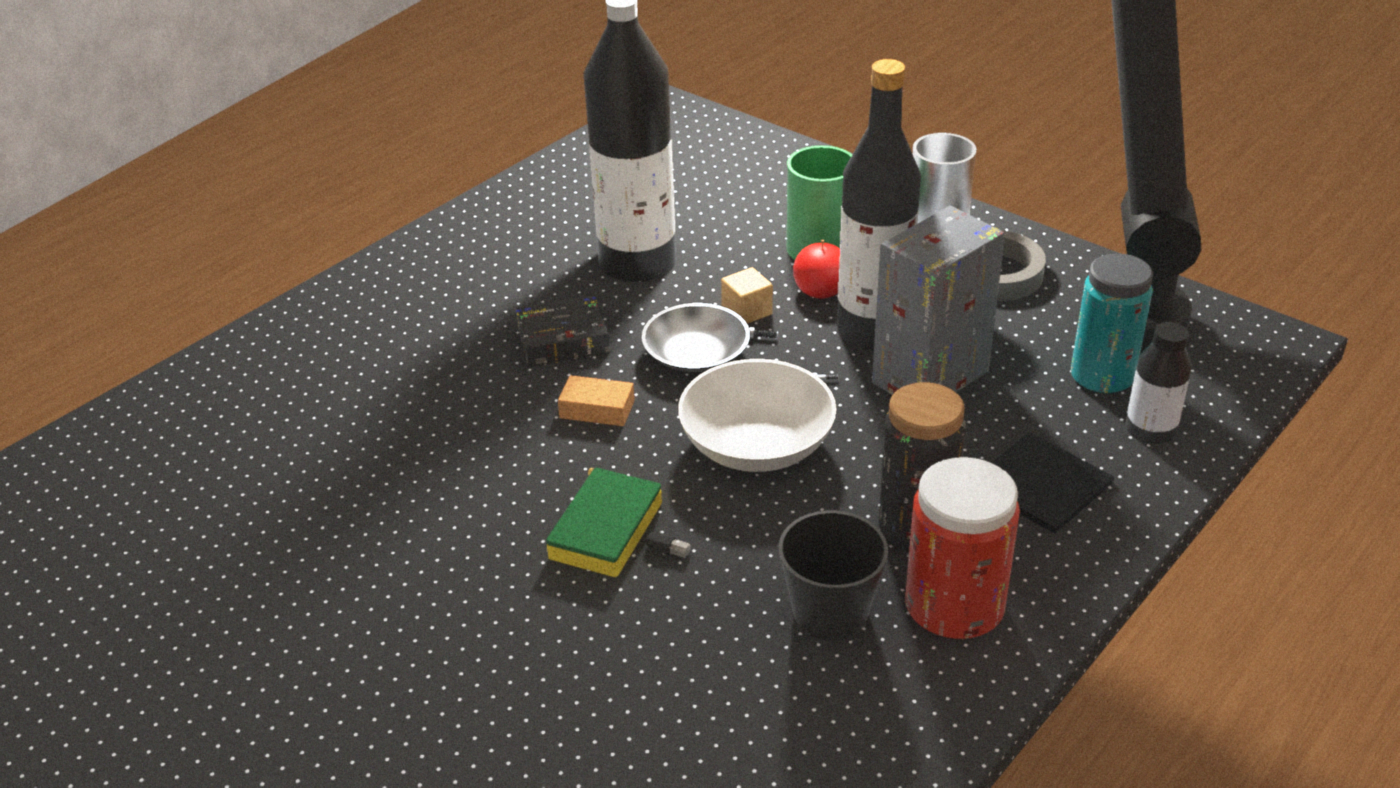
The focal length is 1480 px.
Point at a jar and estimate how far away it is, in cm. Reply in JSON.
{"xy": [1112, 323], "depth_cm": 140.6}
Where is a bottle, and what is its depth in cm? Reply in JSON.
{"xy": [874, 204], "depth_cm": 142.3}
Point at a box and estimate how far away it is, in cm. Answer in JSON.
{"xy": [562, 330], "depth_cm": 152.7}
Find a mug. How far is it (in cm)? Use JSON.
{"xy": [814, 197], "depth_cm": 160.0}
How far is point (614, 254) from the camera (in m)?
1.624
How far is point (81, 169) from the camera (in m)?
3.360
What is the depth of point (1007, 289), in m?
1.583
